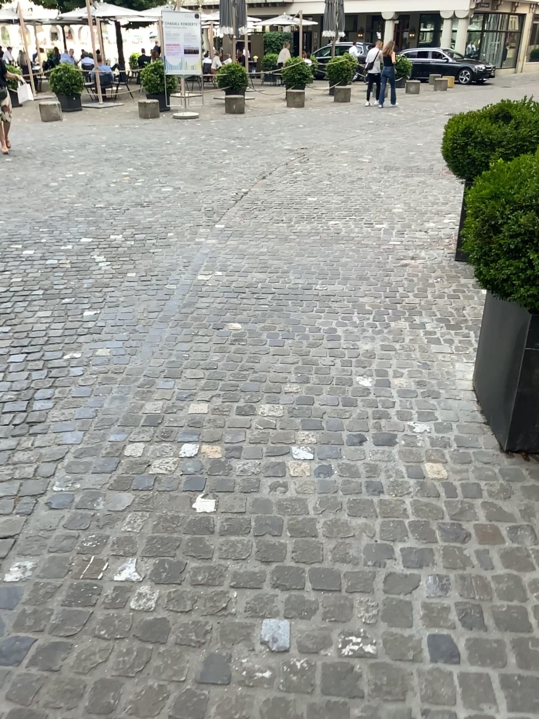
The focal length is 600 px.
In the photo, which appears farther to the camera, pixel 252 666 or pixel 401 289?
pixel 401 289

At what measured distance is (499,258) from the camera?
82.8 inches

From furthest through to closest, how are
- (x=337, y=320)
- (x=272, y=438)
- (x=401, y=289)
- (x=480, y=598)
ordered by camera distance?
(x=401, y=289)
(x=337, y=320)
(x=272, y=438)
(x=480, y=598)

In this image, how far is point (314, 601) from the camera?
1729 mm

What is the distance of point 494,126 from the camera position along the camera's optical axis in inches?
168

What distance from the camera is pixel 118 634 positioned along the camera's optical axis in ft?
5.39

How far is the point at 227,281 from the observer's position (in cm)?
436

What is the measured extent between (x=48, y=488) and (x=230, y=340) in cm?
147

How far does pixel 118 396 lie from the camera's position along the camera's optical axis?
2.87 metres

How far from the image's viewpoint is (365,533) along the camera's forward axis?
6.51 feet

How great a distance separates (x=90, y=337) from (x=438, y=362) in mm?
1984

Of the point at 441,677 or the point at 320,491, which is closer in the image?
the point at 441,677

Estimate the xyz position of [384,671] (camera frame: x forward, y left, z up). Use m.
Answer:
(1.52, -0.30, -0.82)

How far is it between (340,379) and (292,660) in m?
1.61

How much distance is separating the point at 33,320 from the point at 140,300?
0.69 metres

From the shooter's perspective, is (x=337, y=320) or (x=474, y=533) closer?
(x=474, y=533)

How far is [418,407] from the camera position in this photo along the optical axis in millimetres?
2719

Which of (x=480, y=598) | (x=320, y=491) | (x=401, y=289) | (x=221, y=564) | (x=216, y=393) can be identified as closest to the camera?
(x=480, y=598)

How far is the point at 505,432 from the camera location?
241 cm

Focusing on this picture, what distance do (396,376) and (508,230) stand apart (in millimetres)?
1097

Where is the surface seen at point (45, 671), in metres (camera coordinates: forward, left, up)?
(1.55, 0.58, -0.83)

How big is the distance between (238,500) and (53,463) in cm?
79

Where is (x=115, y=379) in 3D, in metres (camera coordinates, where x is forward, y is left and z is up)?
(3.03, 0.78, -0.14)
